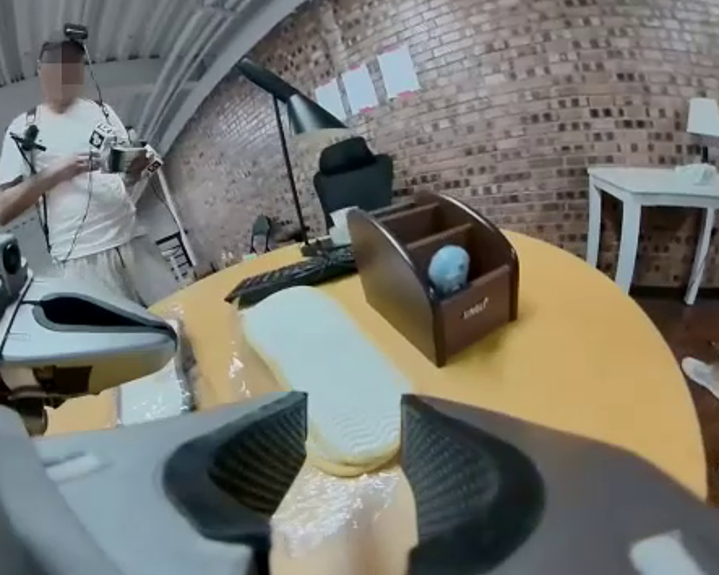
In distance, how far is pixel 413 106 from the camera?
126.3cm

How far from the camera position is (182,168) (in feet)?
9.895

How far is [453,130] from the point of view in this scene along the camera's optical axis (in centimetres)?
122.6

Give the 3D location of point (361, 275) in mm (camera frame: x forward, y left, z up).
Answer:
(308, -2, 15)

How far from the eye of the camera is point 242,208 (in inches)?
103.55

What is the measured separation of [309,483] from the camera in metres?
0.130

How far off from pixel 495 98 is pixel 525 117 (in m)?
0.190

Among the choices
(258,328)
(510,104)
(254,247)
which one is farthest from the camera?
(254,247)

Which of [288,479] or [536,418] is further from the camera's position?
[536,418]

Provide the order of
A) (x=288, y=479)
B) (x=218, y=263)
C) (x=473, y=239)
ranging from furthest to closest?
(x=218, y=263) > (x=473, y=239) > (x=288, y=479)

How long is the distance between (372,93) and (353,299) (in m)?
1.623

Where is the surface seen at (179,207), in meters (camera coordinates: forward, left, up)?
(3.661, 3.252, 1.422)

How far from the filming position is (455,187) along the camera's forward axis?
4.579 ft

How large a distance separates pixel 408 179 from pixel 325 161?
0.561 m

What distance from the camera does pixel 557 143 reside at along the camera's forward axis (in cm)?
96.9

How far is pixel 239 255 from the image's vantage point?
3172 millimetres

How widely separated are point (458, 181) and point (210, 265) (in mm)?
4170

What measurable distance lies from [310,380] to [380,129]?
169.5 centimetres

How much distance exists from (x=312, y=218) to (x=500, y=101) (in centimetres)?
168.7

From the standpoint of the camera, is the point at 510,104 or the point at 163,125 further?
the point at 163,125

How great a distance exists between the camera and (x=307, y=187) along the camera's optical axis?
1.999 m

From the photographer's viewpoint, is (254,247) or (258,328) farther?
(254,247)

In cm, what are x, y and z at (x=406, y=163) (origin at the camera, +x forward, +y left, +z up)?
(147.7, -31.3, 81.2)
